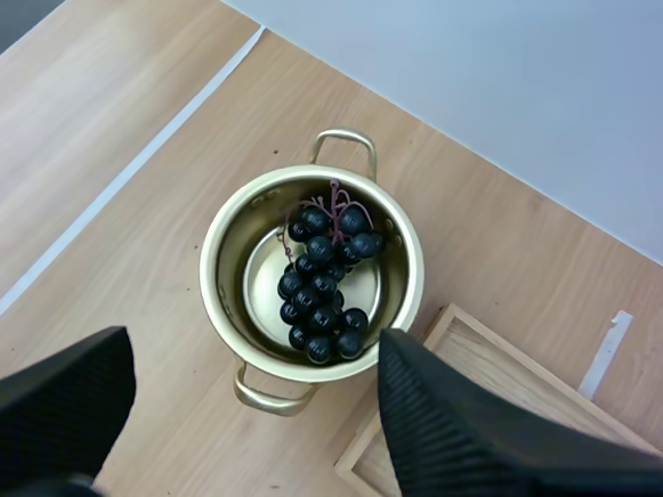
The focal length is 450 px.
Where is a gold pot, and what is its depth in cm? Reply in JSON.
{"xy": [242, 252], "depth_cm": 38.4}
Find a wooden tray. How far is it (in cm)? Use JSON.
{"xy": [470, 348], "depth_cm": 36.6}
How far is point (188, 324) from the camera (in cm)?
38.6
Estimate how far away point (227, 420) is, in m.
0.360
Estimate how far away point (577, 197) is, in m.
0.394
